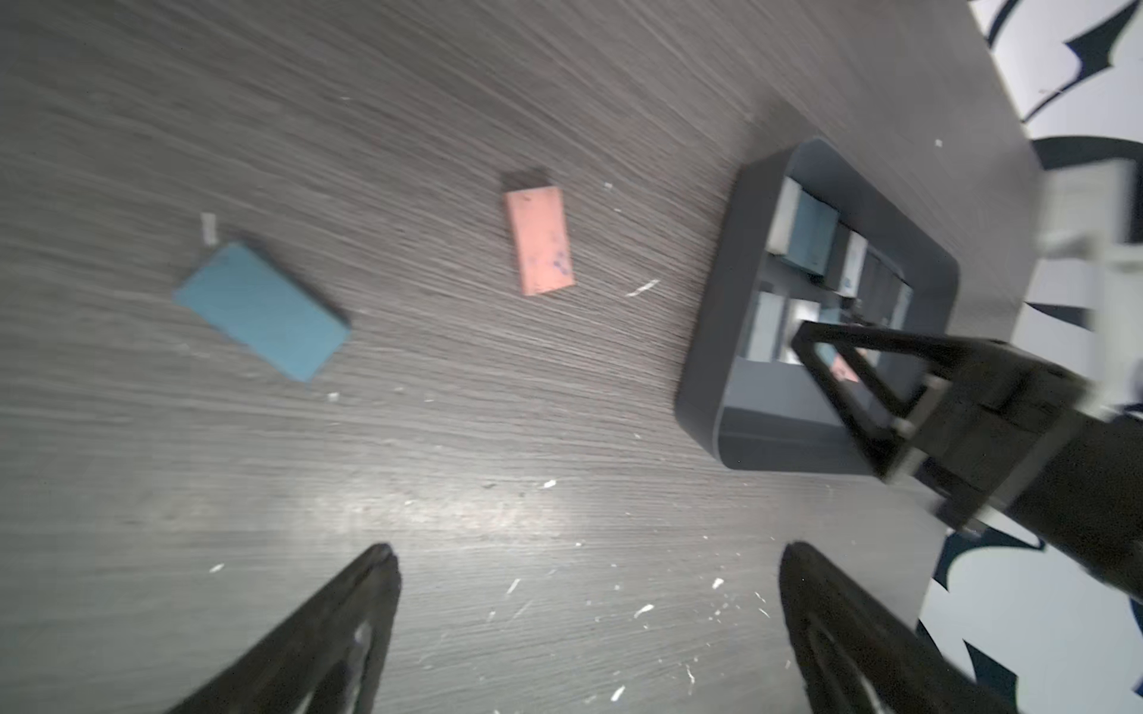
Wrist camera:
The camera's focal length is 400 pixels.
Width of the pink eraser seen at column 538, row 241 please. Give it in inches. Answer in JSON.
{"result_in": 1.0}
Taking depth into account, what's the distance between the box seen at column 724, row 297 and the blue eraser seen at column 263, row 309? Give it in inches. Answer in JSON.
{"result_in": 8.7}
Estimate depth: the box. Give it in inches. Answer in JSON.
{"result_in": 9.4}
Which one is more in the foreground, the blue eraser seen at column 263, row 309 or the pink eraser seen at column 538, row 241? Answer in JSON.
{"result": "blue eraser"}
